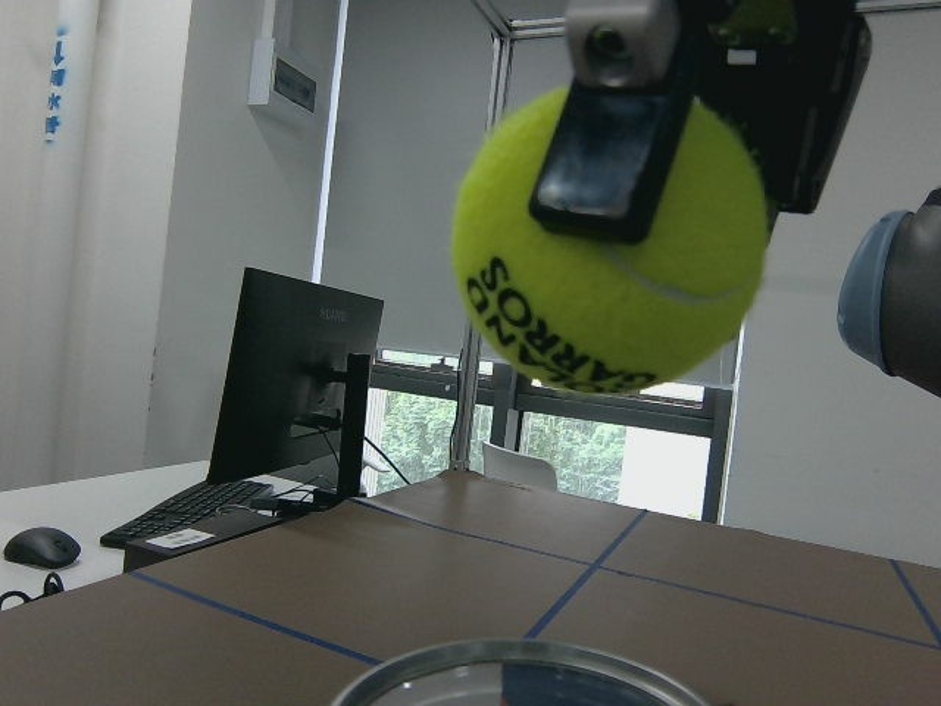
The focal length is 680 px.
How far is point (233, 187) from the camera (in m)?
2.456
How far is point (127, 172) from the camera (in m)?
2.264
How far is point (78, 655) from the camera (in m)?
0.535
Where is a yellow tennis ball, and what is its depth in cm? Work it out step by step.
Pixel: (585, 315)
Edges: (453, 230), (762, 257)
Size in the image = sqrt((762 - 453)^2 + (257 - 230)^2) = 310 px
Physical size: about 5.9 cm
Depth = focal length * physical size / size in the image = 680 * 5.9 / 310 = 12.9 cm
